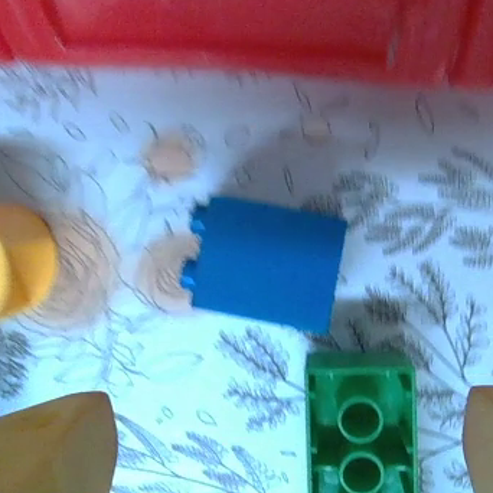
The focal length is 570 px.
Based on the image, should the gripper go right or left to line up with the green brick @ (361, 415)?
Answer:
Right.
Moving the green brick @ (361, 415) horizontally to reach the blue lego @ (268, 264): right or left?
Answer:
Left.
To reach the green brick @ (361, 415) in this image, which way should the blue lego @ (268, 264) go vertically?
Answer:
Down.
